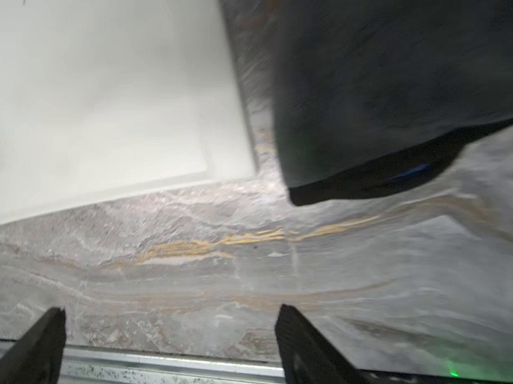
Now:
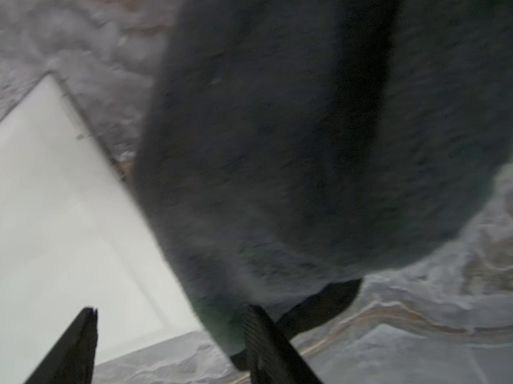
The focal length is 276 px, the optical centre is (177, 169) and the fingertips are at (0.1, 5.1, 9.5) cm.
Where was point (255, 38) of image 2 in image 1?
out of view
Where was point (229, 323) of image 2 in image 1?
[314, 151]
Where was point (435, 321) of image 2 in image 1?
[499, 226]
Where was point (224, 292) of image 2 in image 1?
[319, 121]
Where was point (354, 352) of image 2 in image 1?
[400, 237]
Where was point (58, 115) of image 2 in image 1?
out of view
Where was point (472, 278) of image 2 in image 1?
out of view
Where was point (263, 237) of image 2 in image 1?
[401, 62]
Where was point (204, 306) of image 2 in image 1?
[294, 128]
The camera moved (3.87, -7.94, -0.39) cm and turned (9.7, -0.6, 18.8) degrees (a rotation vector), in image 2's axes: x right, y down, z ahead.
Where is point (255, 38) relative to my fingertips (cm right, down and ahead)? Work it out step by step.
Same point in image 1: out of view, so can't triangulate
Depth by eye ≈ 11.7 cm
Right of the camera ≈ 3.3 cm
Down from the camera ≈ -5.2 cm
Offset = (right, down, depth) - fingertips = (3.3, -5.2, 11.7) - (0.1, 5.1, 9.5) = (3.2, -10.3, 2.2) cm
Is that point where the fingertips would close? no
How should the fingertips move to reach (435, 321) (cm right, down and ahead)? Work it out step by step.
Same point in image 1: (499, 226)
Lens distortion: small
Without the rotation = (499, 226) rotated by (-9.7, 0.6, -18.8) degrees = (520, 164)
Disparity in y = 164 - 321 = -157 px
Pixels from centre = 164 - 169 = -5 px
Depth = (focal length · move down - pixels from centre · move ahead) / disparity = (276 · (-7.94) - (-5) · (-0.39)) / (-157) = (-2191.44 - 1.95) / (-157) = -2193.39 / (-157) = 14.0 cm
Right of the camera ≈ 13.1 cm
Down from the camera ≈ 7.3 cm
Offset = (right, down, depth) - fingertips = (13.1, 7.3, 14.0) - (0.1, 5.1, 9.5) = (13.0, 2.2, 4.5) cm
Is that point where the fingertips would close? no
